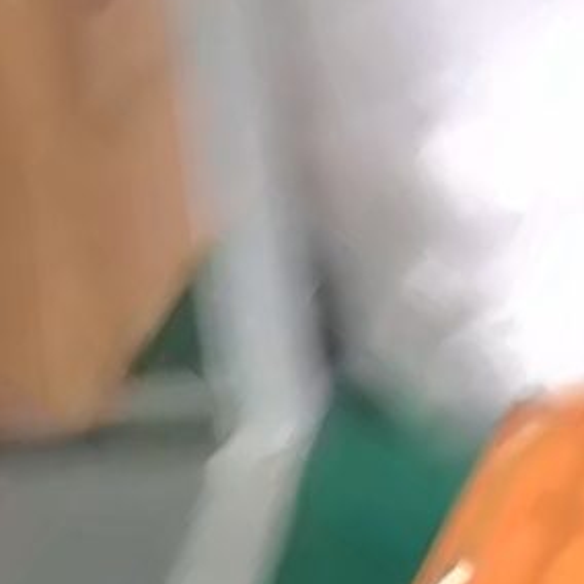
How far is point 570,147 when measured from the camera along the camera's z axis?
77.7 centimetres

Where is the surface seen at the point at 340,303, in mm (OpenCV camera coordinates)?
(26, 6, 788)

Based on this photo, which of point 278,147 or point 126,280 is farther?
point 126,280

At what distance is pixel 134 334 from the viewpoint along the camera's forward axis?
840 mm

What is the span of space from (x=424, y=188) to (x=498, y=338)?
0.098m

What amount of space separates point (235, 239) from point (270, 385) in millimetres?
87

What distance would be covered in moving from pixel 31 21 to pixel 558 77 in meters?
0.274

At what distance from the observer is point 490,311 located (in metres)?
0.763

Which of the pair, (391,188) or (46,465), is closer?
(391,188)

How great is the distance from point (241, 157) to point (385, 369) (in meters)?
0.139

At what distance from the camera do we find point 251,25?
2.404 feet

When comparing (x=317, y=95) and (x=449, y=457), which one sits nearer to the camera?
(x=317, y=95)

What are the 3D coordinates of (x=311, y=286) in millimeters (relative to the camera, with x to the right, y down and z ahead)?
(11, -3, 785)

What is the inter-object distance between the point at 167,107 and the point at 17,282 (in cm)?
13.0

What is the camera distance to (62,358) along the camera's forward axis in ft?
2.767

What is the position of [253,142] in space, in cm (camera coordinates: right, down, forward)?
(-2.0, -7.7, 75.8)

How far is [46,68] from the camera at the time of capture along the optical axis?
0.772m

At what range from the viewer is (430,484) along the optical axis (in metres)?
0.798

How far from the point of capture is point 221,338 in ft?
2.695

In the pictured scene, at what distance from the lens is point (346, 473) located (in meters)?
0.774

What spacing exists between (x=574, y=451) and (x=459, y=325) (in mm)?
211
